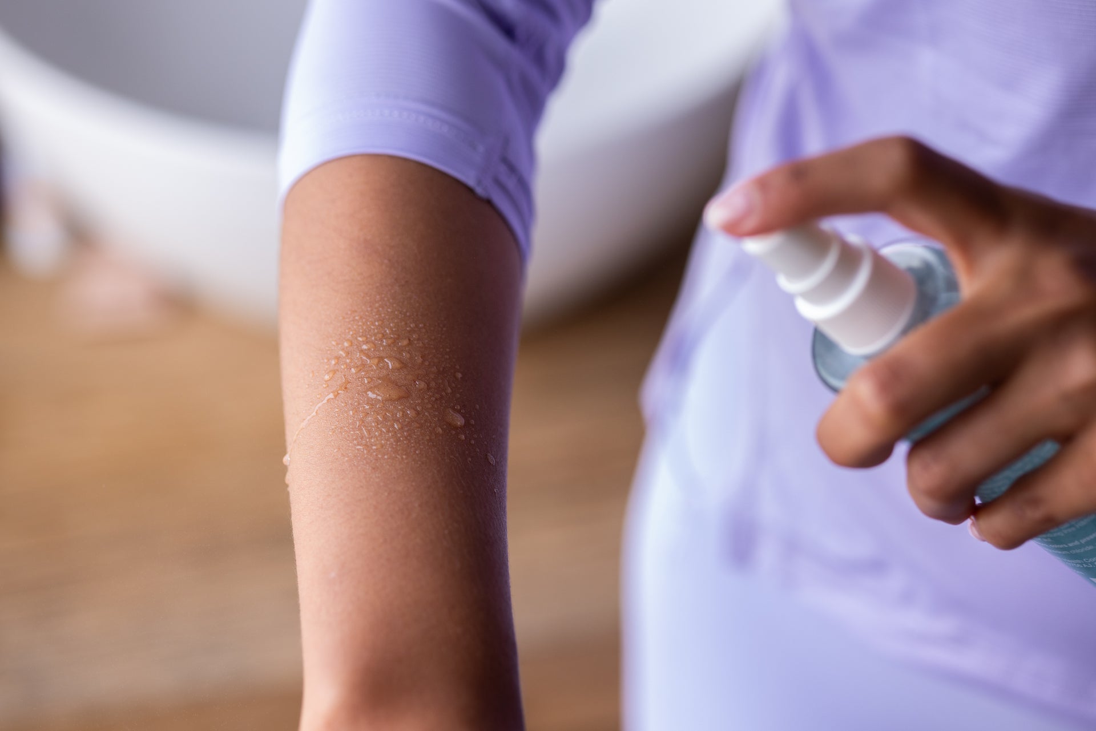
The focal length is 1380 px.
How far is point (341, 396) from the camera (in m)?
0.303
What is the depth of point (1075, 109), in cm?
37.9
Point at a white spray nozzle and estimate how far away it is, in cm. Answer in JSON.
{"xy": [838, 285], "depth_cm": 29.2}
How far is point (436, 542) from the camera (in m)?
0.289
